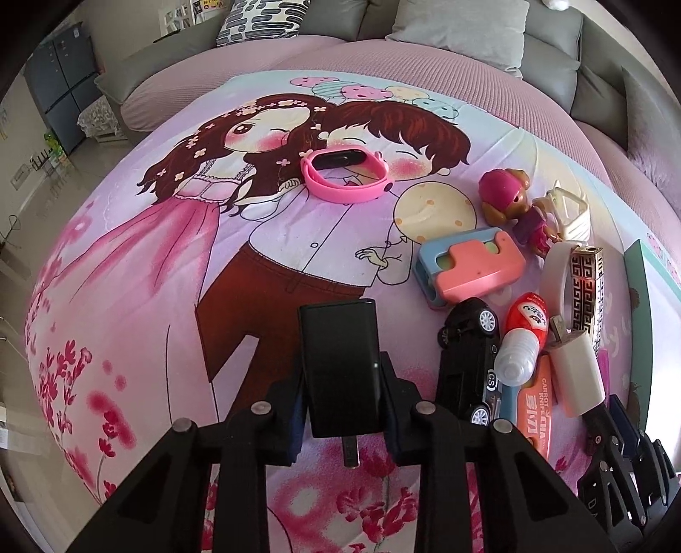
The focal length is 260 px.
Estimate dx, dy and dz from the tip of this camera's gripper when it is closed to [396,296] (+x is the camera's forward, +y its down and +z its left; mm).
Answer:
(12, -33, -32)

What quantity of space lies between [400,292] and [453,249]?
39 millimetres

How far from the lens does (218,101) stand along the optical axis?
25.6cm

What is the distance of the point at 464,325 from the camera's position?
0.374 ft

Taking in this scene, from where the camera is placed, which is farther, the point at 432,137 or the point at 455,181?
the point at 432,137

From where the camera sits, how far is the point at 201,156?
199mm

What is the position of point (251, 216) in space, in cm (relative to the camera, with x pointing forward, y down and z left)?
(16.7, -5.3, 6.0)

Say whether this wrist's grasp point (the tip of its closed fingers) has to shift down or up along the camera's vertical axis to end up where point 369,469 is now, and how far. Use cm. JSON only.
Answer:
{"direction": "down", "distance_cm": 4.9}

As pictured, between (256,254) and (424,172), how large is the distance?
14.3 cm

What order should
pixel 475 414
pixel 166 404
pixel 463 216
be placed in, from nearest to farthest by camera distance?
pixel 475 414 → pixel 166 404 → pixel 463 216

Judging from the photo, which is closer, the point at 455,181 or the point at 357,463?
the point at 357,463

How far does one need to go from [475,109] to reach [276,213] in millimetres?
307

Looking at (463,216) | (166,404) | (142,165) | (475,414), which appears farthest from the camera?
(142,165)

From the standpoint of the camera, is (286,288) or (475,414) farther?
(286,288)

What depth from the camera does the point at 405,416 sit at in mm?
76

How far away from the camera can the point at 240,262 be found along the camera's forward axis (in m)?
0.150

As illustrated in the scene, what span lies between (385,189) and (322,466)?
6.89 inches

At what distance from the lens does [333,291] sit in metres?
0.144

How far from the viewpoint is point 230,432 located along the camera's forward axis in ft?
0.208

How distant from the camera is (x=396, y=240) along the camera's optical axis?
0.160m

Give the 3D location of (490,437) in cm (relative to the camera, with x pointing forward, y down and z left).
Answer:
(6.1, 4.4, -4.6)

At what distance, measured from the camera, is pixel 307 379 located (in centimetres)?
8.9

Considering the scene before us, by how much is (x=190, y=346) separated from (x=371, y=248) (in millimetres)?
122

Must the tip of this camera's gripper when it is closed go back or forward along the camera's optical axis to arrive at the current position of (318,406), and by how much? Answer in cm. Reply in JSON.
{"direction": "back", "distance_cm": 4.4}

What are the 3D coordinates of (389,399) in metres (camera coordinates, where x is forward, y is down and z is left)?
(0.085, 0.037, -0.017)

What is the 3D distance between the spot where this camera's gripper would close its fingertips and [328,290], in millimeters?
39

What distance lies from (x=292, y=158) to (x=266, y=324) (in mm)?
139
